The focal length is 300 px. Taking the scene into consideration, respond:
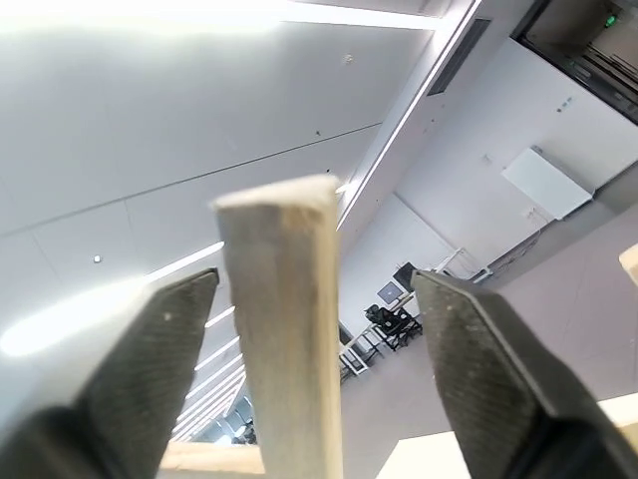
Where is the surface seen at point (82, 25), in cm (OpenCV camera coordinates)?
(-99.8, -97.7, 125.5)

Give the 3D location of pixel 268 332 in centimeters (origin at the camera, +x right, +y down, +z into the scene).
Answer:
(-1.4, 2.2, 8.5)

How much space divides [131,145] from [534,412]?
7.166 ft

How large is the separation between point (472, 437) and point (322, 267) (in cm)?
5.1

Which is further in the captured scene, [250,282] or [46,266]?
[46,266]

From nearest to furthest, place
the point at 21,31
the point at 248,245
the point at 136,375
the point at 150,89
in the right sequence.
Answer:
the point at 136,375
the point at 248,245
the point at 21,31
the point at 150,89

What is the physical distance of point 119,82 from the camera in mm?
1513

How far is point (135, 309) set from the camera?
61 mm

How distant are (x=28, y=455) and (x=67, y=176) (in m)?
2.177

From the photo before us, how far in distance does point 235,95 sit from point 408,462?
214.5cm

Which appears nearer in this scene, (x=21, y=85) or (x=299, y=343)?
(x=299, y=343)

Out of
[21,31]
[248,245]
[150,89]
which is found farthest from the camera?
[150,89]

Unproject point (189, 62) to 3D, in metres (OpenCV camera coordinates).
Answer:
(-0.701, -1.061, 1.658)

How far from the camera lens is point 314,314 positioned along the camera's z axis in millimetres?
81

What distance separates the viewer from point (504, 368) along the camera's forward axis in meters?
0.057

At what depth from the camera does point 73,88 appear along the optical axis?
1404 mm

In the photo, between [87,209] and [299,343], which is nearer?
[299,343]

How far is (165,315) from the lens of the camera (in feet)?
0.224

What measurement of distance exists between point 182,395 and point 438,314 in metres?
0.071

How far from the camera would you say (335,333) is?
0.088 meters

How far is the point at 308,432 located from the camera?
0.317 feet

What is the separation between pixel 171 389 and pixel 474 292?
7.4cm

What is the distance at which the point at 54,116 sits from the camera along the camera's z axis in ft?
4.718
